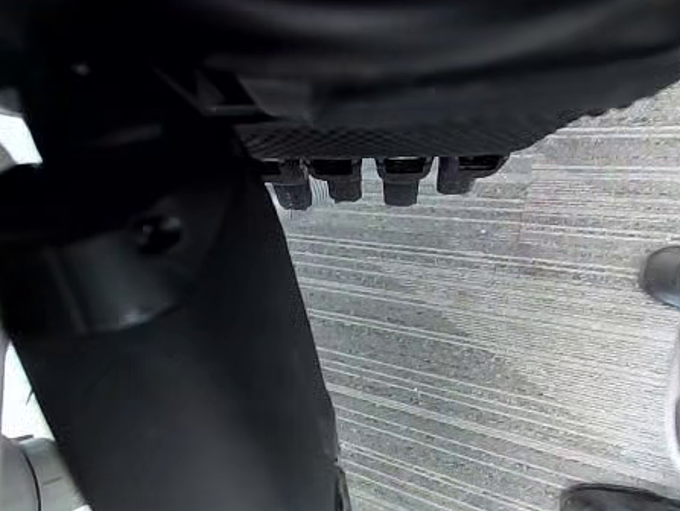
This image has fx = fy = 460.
I need to know: is the point at (409,311) over 100 centimeters from the camera? Answer yes or no.
No.
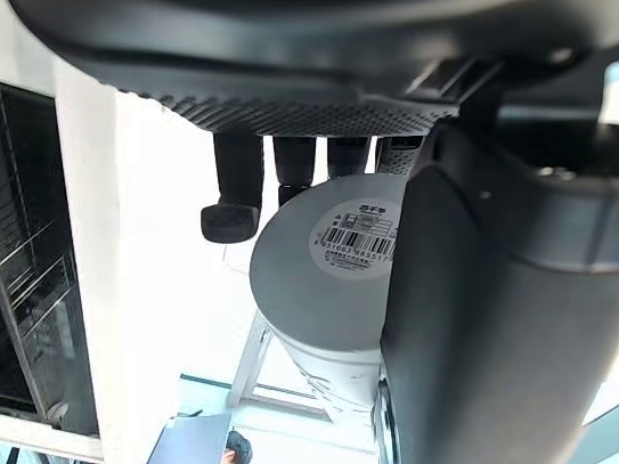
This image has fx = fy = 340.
I need to know: is the point at (211,120) over 6.8 centimeters from the camera? Answer yes or no.
Yes.
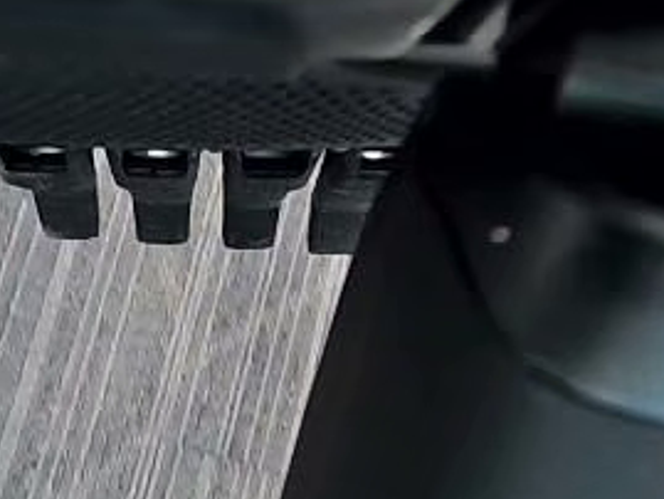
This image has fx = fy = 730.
I need to know: is the point at (327,453) over 10 centimeters from the camera? Answer yes or no.
No.
